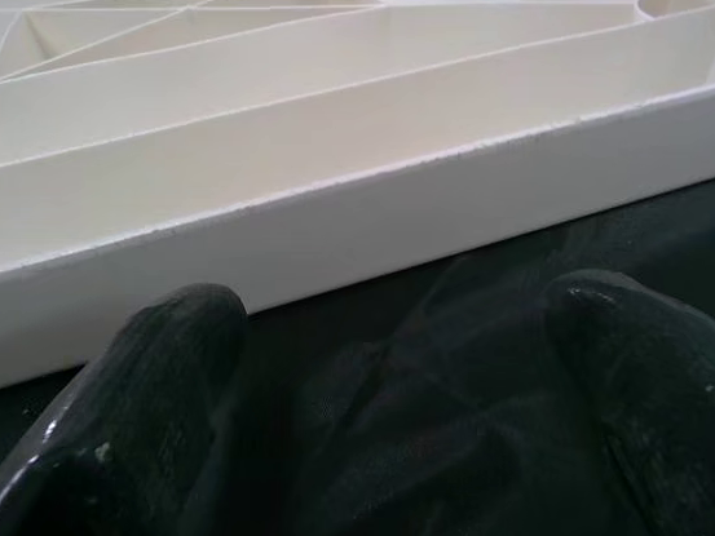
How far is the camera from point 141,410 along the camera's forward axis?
64mm

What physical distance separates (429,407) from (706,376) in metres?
0.045

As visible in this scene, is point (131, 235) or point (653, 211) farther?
point (653, 211)

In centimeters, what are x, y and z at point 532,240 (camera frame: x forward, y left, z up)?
(12.8, -4.3, 0.7)

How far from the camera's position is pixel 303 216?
3.90 inches

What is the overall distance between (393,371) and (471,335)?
1.9 cm

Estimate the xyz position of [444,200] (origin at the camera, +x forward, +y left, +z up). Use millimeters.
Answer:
(108, -18, 14)

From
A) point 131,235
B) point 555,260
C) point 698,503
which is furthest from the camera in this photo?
point 555,260

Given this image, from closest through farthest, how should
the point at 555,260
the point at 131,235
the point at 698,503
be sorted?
the point at 698,503
the point at 131,235
the point at 555,260

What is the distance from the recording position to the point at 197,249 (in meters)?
0.096

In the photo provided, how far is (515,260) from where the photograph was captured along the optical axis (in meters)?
0.126

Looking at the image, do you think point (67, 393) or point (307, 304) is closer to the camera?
point (67, 393)

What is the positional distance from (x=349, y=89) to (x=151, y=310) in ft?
0.247

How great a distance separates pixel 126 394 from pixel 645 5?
19.7cm

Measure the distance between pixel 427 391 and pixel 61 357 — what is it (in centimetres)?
7.2

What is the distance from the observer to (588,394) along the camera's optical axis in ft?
0.280

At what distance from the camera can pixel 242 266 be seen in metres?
0.103

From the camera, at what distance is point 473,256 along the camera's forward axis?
0.127 m

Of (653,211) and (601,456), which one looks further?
(653,211)

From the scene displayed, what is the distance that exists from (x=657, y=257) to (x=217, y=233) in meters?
0.101

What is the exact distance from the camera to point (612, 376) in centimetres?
7.8

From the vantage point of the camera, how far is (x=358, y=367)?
0.111 metres

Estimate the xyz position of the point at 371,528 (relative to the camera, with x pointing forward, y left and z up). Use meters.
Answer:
(0.086, -0.002, -0.042)
